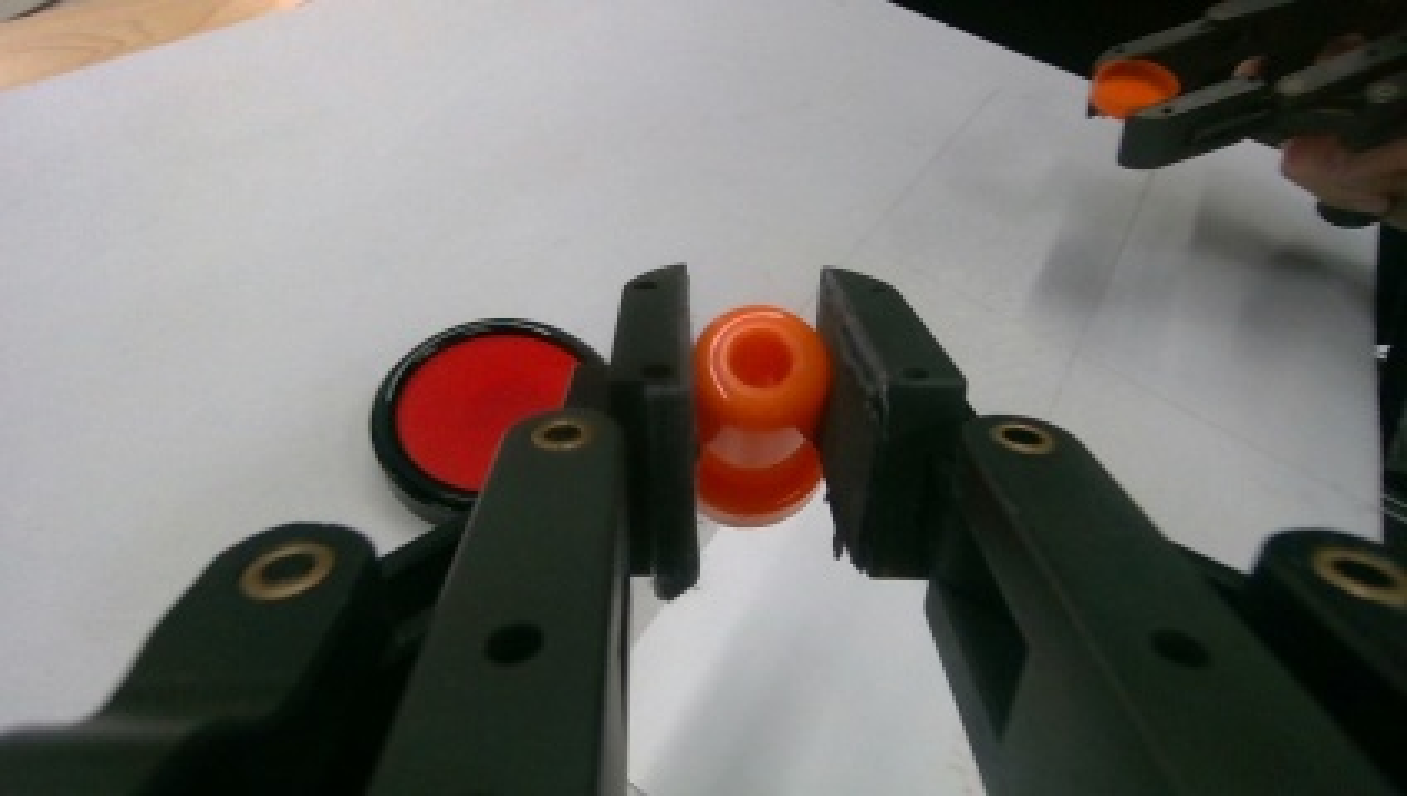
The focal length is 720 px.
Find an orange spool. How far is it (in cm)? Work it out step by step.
Pixel: (758, 353)
Opposite edges: (761, 306), (761, 522)
Span in the image = 522 - 306 = 216 px
True span ~ 3.2 cm
Distance = focal length * true span / span in the image = 720 * 3.2 / 216 = 10.7 cm
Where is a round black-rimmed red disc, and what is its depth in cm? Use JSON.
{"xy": [482, 376], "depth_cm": 20.5}
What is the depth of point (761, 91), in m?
0.359
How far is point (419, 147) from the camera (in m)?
0.287
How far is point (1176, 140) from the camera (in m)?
0.240
